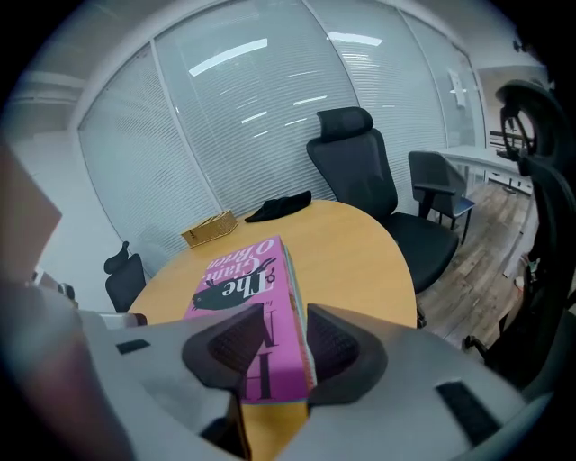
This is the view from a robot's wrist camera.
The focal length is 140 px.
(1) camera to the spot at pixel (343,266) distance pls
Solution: 8.7 in.
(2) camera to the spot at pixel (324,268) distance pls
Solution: 9.1 in.
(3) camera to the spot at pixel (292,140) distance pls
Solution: 26.6 in.
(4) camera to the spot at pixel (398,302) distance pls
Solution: 5.2 in.
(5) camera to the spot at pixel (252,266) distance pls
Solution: 7.9 in.
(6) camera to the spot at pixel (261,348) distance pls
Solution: 4.0 in.
